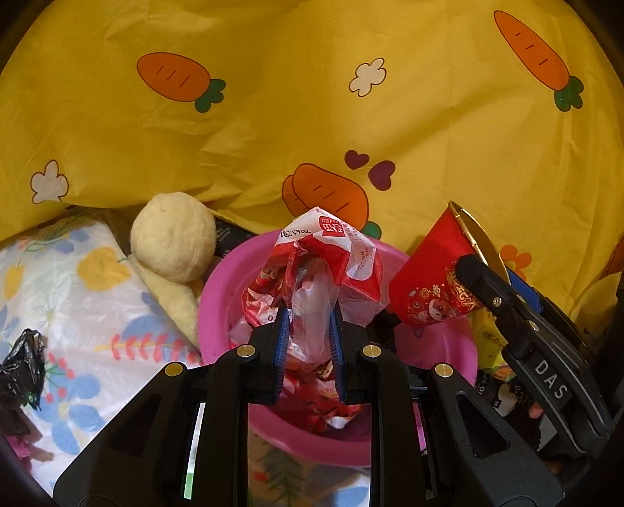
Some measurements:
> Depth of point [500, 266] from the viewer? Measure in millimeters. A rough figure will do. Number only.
132
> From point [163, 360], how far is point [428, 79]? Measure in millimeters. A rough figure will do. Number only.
437
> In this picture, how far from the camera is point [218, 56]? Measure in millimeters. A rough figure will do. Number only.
271
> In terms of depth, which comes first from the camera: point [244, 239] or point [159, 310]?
point [159, 310]
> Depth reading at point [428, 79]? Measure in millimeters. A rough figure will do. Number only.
224
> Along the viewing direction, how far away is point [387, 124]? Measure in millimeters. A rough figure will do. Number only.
280
